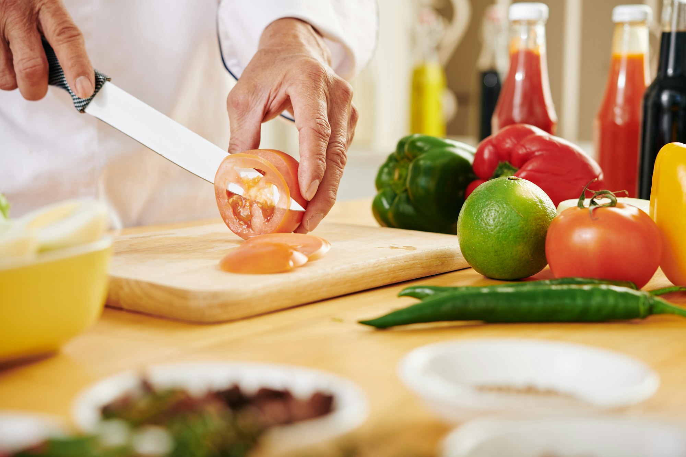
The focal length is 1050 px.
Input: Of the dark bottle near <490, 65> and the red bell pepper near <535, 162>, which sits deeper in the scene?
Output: The dark bottle.
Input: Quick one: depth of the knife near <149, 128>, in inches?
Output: 30.4 in.
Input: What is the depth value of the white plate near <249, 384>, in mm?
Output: 481 mm.
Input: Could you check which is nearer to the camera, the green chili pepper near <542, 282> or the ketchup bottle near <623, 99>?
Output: The green chili pepper.
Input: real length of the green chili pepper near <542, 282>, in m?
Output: 0.158 m.
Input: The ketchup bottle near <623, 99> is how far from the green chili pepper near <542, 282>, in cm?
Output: 34.3 cm.
